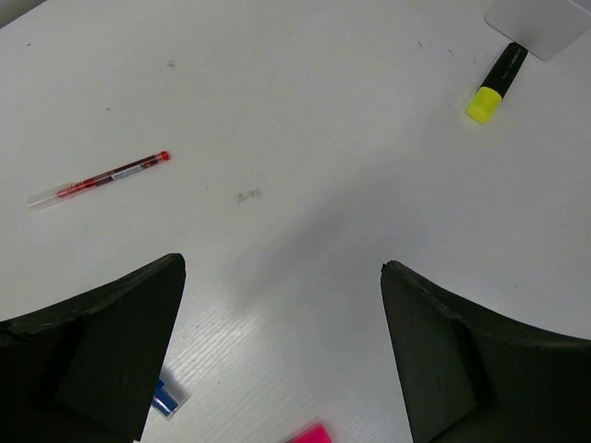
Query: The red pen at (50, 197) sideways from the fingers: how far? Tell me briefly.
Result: Just about 0.239 meters left.
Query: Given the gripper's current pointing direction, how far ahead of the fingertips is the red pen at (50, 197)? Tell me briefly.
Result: 0.163 meters ahead.
